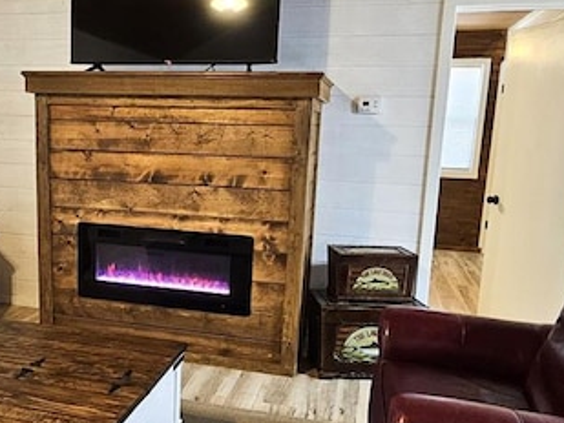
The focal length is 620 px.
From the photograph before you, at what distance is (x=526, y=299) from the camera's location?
13.7 feet

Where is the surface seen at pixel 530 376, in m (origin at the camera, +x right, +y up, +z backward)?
(0.85, -0.58, -2.32)

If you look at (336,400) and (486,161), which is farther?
(486,161)

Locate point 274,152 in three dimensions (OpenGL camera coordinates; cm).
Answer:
(-5, 31, -333)

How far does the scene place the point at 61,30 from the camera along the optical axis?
158 inches

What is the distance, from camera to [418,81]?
3751 mm

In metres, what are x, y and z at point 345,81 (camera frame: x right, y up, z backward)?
(0.35, 0.76, -3.80)

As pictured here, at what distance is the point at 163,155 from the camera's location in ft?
11.3

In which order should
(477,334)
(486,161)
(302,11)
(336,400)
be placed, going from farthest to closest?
(486,161) → (302,11) → (336,400) → (477,334)

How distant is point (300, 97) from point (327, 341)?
131 cm

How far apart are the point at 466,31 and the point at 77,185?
5.52 metres

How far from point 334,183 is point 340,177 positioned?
0.05 meters

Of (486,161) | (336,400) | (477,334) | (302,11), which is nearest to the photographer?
(477,334)

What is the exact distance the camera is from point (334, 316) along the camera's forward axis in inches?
135

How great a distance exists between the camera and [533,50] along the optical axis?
4376mm

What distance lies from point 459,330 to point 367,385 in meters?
1.13

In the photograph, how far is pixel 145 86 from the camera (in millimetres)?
3311

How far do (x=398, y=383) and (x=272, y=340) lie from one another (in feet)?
4.54

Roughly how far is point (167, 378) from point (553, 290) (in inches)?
100

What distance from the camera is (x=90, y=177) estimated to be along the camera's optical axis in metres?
3.52

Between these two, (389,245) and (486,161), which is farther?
(486,161)

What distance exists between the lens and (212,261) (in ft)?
11.5

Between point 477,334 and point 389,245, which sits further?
point 389,245
